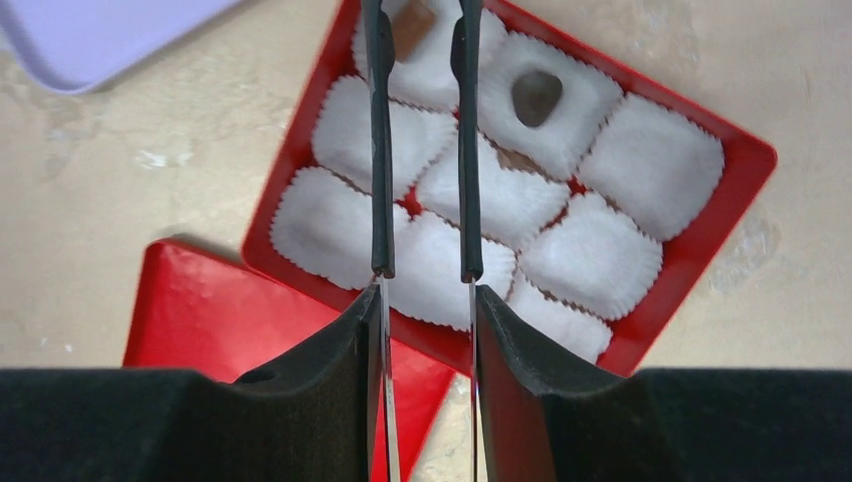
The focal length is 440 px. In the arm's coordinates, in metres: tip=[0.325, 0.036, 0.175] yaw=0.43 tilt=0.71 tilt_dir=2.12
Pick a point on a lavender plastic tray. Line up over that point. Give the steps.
Lavender plastic tray: at (78, 39)
Going straight down, the gripper lands at: (454, 228)
Gap right in the image ≈ -0.261 m
Gap up in the image ≈ 0.129 m
Image right, in the arm's axes = (cos(yaw), sin(yaw)) = (cos(0.43), sin(0.43)) = (0.909, 0.417)
Image up, in the arm's axes = (-sin(yaw), cos(yaw)) = (-0.417, 0.909)
Move = gap right · image right + gap up · image up = -0.261 · (0.909, 0.417) + 0.129 · (-0.417, 0.909) = (-0.291, 0.008) m
New position = tip + move = (0.325, 0.036) + (-0.291, 0.008) = (0.034, 0.044) m
Length of the move = √((-0.291)² + 0.008²) = 0.291 m
Lined up to begin with (within 0.02 m)? 0.291 ≥ 0.02, so no
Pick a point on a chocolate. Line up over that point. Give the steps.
Chocolate: at (537, 87)
Going straight down, the gripper lands at: (454, 228)
Gap right in the image ≈ 0.051 m
Gap up in the image ≈ 0.089 m
Image right, in the arm's axes = (cos(yaw), sin(yaw)) = (cos(0.43), sin(0.43)) = (0.909, 0.417)
Image up, in the arm's axes = (-sin(yaw), cos(yaw)) = (-0.417, 0.909)
Move = gap right · image right + gap up · image up = 0.051 · (0.909, 0.417) + 0.089 · (-0.417, 0.909) = (0.009, 0.102) m
New position = tip + move = (0.325, 0.036) + (0.009, 0.102) = (0.334, 0.138) m
Length of the move = √(0.009² + 0.102²) = 0.102 m
Lined up to begin with (within 0.02 m)? 0.102 ≥ 0.02, so no
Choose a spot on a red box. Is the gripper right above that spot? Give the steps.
Red box: at (690, 250)
Going straight down, the gripper lands at: (454, 228)
Gap right in the image ≈ 0.148 m
Gap up in the image ≈ -0.009 m
Image right, in the arm's axes = (cos(yaw), sin(yaw)) = (cos(0.43), sin(0.43)) = (0.909, 0.417)
Image up, in the arm's axes = (-sin(yaw), cos(yaw)) = (-0.417, 0.909)
Move = gap right · image right + gap up · image up = 0.148 · (0.909, 0.417) + (-0.009) · (-0.417, 0.909) = (0.138, 0.054) m
New position = tip + move = (0.325, 0.036) + (0.138, 0.054) = (0.463, 0.090) m
Length of the move = √(0.138² + 0.054²) = 0.148 m
Lined up (within 0.02 m)? 0.148 ≥ 0.02, so no
